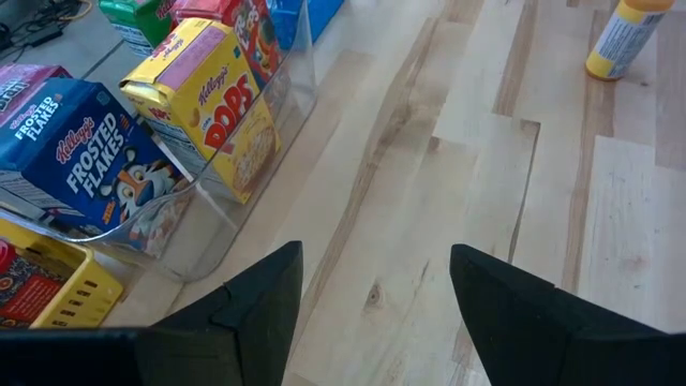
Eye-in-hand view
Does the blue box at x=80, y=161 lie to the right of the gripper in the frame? Nope.
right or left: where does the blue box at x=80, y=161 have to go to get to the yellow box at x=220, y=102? Right.
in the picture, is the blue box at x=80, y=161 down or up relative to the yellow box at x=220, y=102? Down.
